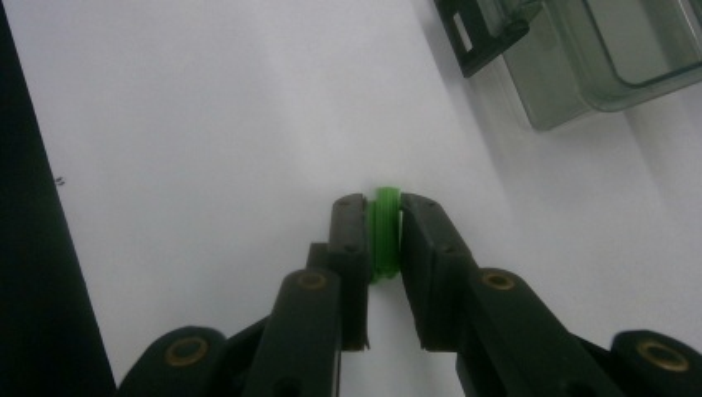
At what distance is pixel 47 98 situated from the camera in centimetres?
12.5

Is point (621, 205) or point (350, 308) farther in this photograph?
point (621, 205)

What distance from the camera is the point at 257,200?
0.398ft

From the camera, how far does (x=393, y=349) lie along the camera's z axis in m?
0.117

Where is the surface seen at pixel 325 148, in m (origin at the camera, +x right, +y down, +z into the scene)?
(-0.008, -0.017, 0.121)

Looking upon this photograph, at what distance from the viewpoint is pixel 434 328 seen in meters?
0.070

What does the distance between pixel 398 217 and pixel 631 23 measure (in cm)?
10.5

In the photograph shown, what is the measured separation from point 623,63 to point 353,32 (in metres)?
0.090

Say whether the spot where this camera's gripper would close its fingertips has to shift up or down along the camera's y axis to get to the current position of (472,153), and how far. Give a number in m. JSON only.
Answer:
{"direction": "up", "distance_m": 0.022}

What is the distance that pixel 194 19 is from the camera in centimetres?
12.5

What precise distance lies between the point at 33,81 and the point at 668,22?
0.711ft

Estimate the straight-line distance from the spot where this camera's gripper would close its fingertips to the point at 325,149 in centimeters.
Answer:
3.0

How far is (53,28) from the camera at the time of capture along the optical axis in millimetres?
126

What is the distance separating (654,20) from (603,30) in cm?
1.7

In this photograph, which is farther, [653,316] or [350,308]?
[653,316]

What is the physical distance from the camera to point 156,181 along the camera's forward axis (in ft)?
0.402

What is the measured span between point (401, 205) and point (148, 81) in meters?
0.098

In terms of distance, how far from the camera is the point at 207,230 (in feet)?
0.398

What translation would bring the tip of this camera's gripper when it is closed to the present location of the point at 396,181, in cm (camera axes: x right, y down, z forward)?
(0.7, -1.2, 0.8)

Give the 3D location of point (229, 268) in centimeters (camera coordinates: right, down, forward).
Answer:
(-4.0, 2.4, 12.0)

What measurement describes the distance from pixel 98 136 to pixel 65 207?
0.027 meters

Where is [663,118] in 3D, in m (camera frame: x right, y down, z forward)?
(0.104, -0.027, 0.118)

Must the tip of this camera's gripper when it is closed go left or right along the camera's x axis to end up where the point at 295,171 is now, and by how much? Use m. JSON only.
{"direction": "left", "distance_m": 0.027}

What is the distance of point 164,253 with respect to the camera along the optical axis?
12.1cm
